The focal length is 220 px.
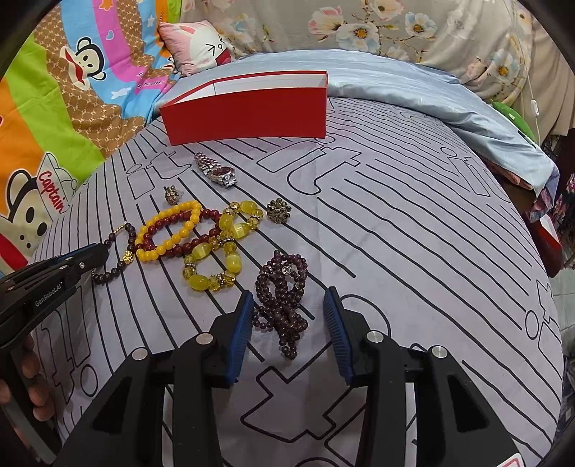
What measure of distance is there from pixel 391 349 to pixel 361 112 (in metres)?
0.36

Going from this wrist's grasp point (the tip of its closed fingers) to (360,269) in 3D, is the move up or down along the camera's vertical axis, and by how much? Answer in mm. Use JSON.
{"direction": "up", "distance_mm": 19}

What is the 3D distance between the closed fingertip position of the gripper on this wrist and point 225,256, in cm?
5.5

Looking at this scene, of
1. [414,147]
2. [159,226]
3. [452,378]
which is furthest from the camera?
[414,147]

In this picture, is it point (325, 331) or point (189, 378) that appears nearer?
point (189, 378)

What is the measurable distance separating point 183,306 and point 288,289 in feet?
0.23

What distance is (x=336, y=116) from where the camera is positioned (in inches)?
11.73

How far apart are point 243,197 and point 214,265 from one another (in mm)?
69

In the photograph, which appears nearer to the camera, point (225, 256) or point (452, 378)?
point (452, 378)

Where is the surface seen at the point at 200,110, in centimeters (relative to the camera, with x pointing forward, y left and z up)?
(23.3, 11.3, 16.8)

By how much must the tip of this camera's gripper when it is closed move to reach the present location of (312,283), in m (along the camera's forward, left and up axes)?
(0.003, -0.013, 0.011)

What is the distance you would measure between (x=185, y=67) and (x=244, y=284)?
1.04 m

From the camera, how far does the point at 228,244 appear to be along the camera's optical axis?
14.3 centimetres

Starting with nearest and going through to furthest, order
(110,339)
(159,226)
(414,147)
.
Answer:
(110,339) < (159,226) < (414,147)

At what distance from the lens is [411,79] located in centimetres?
51.2

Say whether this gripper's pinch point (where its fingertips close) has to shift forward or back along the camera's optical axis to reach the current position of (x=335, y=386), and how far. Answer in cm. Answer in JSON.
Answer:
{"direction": "back", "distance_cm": 3.6}

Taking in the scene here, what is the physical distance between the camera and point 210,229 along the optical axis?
168mm

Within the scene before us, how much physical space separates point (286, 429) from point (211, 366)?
57 mm

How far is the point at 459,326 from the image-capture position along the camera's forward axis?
101 mm

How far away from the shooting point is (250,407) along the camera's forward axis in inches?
3.44

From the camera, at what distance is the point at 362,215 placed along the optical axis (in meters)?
0.16

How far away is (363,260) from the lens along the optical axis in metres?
0.14

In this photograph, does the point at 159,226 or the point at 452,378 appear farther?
the point at 159,226

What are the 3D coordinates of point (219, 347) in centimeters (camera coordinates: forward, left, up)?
(7.3, 2.6, -3.9)

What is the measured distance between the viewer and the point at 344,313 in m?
0.09

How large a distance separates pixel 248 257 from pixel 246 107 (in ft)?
0.62

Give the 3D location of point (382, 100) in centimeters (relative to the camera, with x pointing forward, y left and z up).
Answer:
(35.3, -18.8, 28.4)
